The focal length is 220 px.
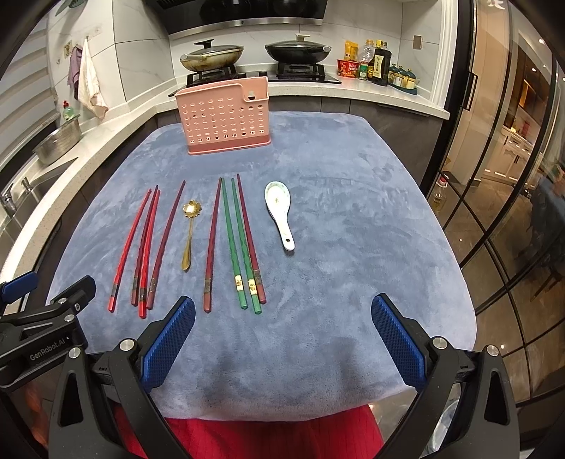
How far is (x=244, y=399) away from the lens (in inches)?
6.23

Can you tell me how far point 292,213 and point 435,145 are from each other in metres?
1.039

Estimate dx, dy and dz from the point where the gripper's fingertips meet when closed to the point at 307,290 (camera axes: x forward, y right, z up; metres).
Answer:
(0.103, 0.025, -0.021)

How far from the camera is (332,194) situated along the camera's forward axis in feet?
1.095

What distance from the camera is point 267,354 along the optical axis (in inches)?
7.40

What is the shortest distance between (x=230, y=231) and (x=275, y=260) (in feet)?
0.245

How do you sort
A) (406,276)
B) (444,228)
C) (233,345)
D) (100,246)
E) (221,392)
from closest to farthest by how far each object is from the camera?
(221,392)
(233,345)
(406,276)
(100,246)
(444,228)

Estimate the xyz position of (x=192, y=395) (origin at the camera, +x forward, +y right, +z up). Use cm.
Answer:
(15.6, -8.7, -15.2)

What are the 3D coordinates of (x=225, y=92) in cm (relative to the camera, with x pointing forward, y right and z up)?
(33.4, -10.9, 27.1)

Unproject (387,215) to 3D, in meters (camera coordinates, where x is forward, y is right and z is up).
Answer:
(0.304, 0.157, 0.033)

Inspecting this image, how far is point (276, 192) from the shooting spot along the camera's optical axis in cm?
31.1

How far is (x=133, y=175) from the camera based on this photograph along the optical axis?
1.307ft

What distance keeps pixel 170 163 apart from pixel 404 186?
1.571ft

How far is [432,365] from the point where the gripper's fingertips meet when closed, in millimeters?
91

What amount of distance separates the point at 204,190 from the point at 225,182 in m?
0.039

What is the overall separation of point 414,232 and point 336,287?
15.6cm

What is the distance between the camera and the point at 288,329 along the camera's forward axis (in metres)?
0.205

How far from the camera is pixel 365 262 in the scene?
0.254 m

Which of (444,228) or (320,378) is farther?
(444,228)

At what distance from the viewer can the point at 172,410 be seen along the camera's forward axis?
0.470 feet

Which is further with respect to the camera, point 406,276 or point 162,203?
point 162,203

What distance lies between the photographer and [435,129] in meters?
0.779

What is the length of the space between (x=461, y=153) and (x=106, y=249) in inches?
107.31

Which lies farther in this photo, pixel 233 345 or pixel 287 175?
pixel 287 175

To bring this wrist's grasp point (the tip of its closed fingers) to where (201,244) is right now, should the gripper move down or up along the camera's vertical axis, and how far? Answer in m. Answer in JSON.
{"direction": "up", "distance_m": 0.028}

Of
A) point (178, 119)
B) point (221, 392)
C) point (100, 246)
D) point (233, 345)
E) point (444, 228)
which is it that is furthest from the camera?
point (444, 228)

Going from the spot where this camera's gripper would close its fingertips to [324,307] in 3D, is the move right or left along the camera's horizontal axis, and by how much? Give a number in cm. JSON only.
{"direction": "right", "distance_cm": 4.2}
